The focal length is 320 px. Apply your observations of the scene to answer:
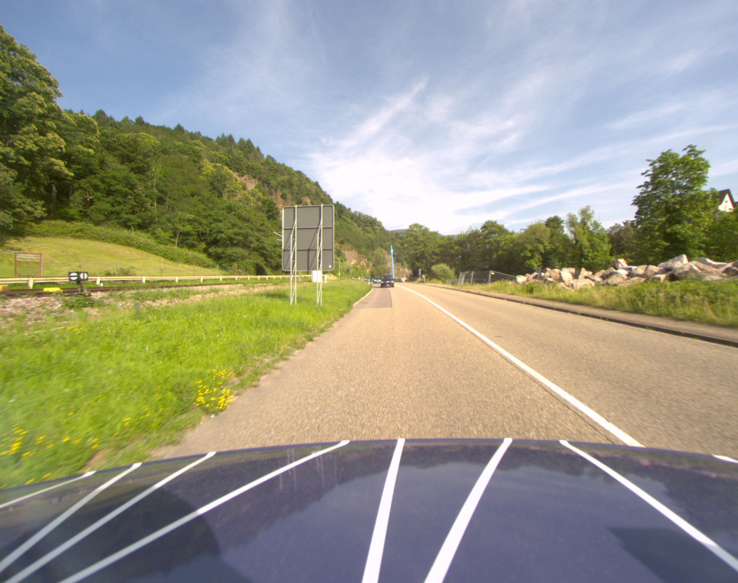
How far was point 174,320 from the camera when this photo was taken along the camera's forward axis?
8.96 m

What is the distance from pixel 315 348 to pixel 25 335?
6314 millimetres

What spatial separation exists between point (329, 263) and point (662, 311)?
12.4 meters

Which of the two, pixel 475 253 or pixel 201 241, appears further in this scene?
pixel 475 253

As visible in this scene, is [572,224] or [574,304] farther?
[572,224]

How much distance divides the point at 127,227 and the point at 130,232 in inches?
333

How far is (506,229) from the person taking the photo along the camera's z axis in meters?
58.4

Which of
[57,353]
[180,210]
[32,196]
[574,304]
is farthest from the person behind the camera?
[180,210]

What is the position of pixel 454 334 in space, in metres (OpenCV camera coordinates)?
(2.53, 1.24, 8.98)

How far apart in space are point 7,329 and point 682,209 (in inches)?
1752

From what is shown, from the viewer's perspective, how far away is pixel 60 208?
2369 inches

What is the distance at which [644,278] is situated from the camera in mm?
14477

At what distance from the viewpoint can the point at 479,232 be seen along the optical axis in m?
64.5

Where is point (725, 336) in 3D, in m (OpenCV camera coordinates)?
(8.22, 1.04, 6.45)

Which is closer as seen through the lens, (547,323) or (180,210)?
(547,323)

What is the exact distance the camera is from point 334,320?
1183 centimetres

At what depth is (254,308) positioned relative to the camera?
13.2m

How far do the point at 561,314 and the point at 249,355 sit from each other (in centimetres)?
1087

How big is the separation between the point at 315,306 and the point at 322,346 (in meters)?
7.23

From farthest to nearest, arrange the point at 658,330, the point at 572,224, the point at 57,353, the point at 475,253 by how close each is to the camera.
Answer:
the point at 475,253, the point at 572,224, the point at 658,330, the point at 57,353

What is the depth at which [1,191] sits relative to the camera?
126 feet

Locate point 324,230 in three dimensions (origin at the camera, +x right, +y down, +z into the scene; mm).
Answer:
(-1943, -2793, 14767)

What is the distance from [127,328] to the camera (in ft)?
26.7
